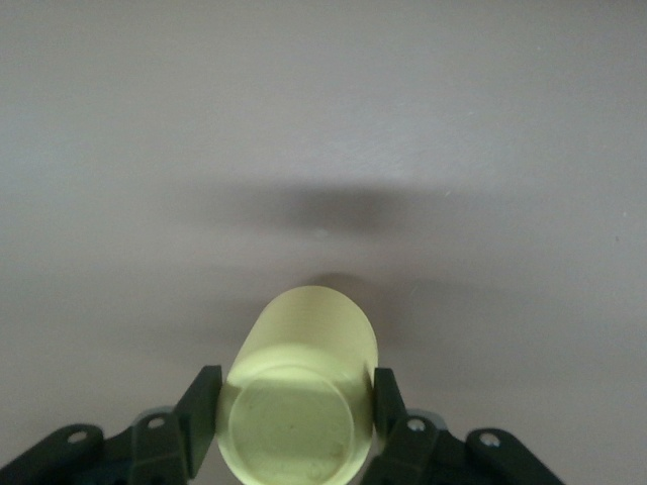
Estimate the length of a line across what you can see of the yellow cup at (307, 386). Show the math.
True span ≈ 5.1 cm
Edges: (226, 381), (371, 391)
Apparent span = √((371 - 226)² + (391 - 381)²) = 145 px
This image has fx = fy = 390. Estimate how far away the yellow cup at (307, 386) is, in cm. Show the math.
Distance from the camera = focal length × true span / apparent span = 390 × 5.1 / 145 = 13.7 cm
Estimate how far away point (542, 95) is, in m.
0.248
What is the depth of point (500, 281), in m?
0.267
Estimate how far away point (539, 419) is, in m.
0.280
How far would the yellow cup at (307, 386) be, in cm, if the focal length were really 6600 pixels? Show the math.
Distance from the camera = focal length × true span / apparent span = 6600 × 5.1 / 145 = 232.1 cm
